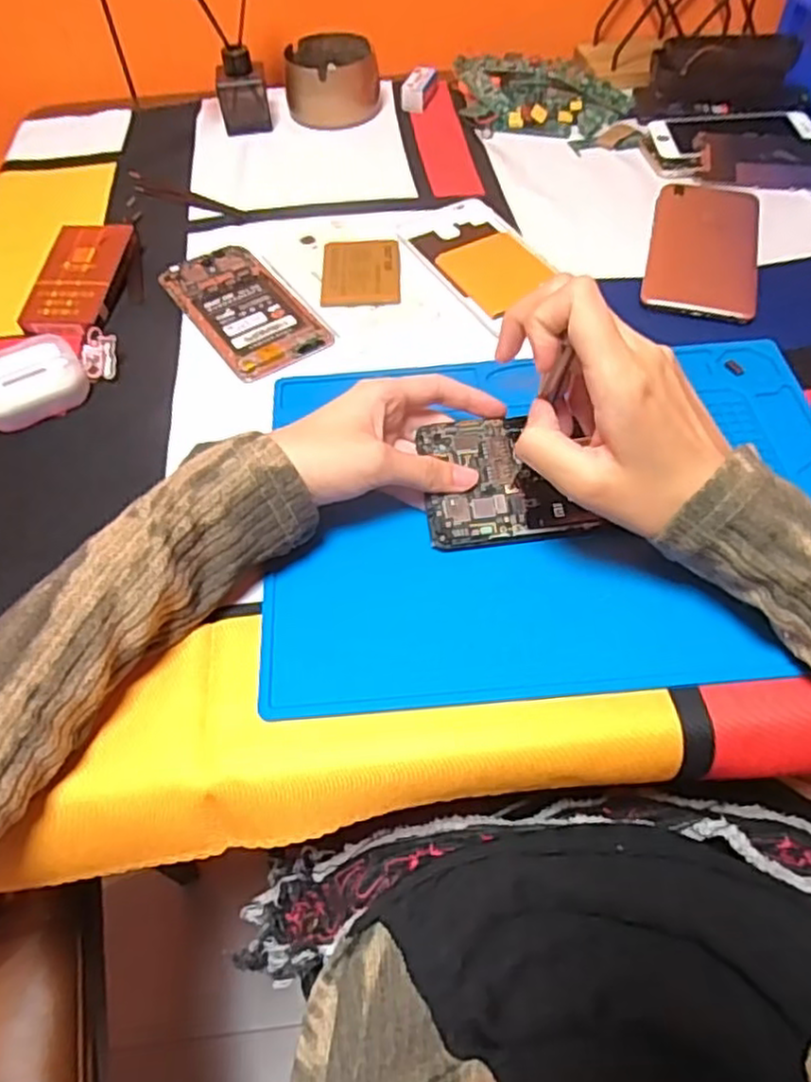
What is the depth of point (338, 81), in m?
0.637
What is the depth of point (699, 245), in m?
0.509
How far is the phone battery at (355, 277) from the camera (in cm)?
50.5
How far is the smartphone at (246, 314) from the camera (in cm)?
49.4
